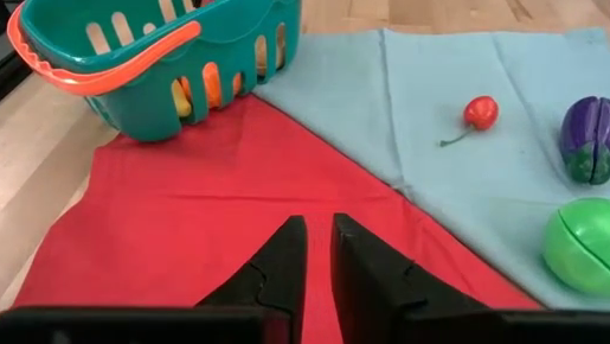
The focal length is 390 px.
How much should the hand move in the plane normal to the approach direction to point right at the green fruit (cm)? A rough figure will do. About 14 centimeters to the right and 4 centimeters down.
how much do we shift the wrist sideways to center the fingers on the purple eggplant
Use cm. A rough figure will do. Maybe 20 centimeters to the right.
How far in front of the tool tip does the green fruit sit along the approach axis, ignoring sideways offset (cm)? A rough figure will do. It's 7 centimeters.
